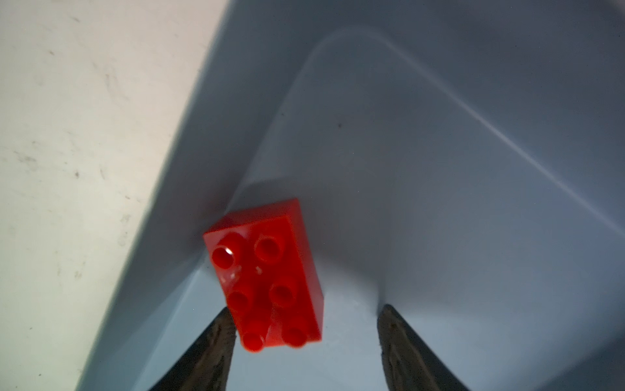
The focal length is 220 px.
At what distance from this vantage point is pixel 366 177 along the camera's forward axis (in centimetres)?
8.5

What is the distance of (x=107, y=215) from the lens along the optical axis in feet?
0.329

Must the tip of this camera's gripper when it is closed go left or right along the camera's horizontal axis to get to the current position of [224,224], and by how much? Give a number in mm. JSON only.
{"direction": "left", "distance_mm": 31}

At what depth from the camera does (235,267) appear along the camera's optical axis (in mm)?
75

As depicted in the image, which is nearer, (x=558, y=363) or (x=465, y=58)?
(x=465, y=58)

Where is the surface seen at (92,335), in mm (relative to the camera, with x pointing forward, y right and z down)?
(125, -124, 76)

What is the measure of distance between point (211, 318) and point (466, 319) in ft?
0.404

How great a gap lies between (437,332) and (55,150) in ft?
0.614

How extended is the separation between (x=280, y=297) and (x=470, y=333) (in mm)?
94

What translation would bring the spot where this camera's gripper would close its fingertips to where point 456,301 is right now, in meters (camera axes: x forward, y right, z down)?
(0.003, 0.066, -0.005)

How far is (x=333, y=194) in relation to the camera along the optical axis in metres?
0.088

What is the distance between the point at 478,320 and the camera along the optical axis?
10.0cm

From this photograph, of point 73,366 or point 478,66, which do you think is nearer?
point 478,66

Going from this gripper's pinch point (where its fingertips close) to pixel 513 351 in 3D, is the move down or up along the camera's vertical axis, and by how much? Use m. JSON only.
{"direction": "down", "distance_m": 0.020}

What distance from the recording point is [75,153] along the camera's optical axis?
93 millimetres

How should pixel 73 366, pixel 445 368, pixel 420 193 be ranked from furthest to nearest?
pixel 73 366 → pixel 420 193 → pixel 445 368

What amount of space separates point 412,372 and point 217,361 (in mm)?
65

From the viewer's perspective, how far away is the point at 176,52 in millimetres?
78

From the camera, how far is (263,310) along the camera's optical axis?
0.261 ft

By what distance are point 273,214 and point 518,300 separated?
0.367ft

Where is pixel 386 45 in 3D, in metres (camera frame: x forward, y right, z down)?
(0.071, 0.025, -0.045)

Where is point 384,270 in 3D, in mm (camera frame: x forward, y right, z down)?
(97, 33, 32)

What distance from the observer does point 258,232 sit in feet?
0.240

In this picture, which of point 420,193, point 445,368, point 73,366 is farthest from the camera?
point 73,366

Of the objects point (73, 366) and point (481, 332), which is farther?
point (73, 366)

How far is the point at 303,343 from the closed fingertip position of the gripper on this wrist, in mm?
16

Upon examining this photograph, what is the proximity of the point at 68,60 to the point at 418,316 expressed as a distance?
0.174m
